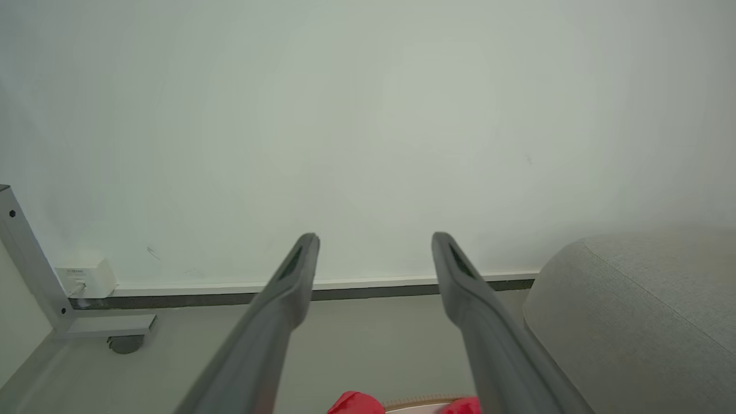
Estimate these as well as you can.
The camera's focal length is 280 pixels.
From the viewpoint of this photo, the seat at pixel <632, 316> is 417 mm away.
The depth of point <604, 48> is 582 mm.
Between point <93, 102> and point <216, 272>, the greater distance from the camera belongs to point <216, 272>.
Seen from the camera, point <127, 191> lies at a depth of 568 mm.
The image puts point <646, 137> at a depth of 704 mm.
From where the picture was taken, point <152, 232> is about 618 mm away.
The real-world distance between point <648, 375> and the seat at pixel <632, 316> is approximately 84 mm.
